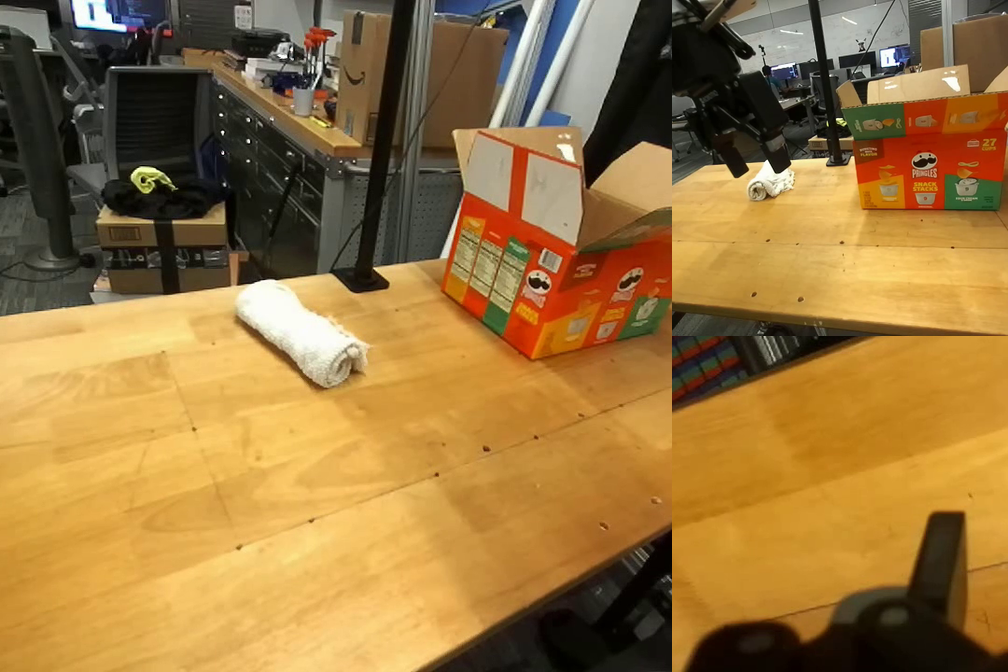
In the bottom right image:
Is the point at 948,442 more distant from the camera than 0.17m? Yes
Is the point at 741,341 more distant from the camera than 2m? No
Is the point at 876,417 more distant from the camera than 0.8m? No
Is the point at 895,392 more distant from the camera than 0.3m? Yes
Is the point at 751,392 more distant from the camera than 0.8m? No
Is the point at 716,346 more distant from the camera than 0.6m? Yes
